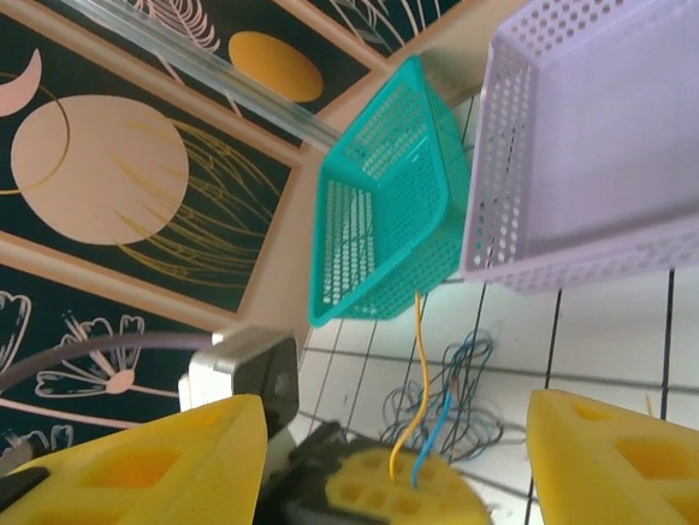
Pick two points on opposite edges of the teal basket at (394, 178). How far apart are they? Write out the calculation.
Physical size ≈ 37.0 cm
Edge pixels: (383, 318), (402, 65)
Size in the image = √((402 - 383)² + (318 - 65)²) = 254 px
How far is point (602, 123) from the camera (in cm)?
48.0
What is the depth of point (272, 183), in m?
0.93
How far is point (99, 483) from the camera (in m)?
0.07
